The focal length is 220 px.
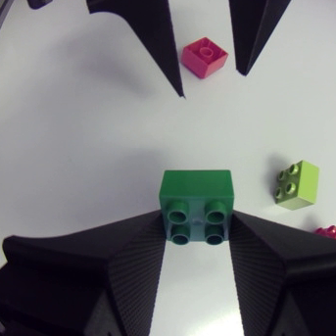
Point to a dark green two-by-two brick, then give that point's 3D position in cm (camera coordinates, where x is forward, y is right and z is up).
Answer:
(197, 204), at (10.0, 1.3, -1.6)

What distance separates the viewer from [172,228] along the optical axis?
0.356ft

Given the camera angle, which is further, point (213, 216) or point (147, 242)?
point (213, 216)

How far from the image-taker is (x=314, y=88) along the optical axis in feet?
0.71

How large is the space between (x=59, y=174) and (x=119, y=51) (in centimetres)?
13.5

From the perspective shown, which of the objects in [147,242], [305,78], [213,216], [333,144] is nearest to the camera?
[147,242]

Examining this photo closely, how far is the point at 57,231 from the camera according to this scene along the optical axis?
14.8cm

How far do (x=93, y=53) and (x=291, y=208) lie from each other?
24.0cm

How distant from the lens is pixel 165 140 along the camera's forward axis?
0.582 ft

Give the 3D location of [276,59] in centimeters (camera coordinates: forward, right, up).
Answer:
(22.5, 12.9, 13.3)

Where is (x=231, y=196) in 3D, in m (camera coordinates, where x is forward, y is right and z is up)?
(0.096, 0.028, -0.013)

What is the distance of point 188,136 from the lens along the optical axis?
180 mm

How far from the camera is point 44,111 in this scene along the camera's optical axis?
176 millimetres

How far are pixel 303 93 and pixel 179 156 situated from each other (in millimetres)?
169

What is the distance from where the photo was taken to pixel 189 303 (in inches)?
5.51

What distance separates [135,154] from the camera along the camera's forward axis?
172 millimetres

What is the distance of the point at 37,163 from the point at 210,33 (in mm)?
229

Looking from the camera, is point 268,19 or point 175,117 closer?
point 268,19
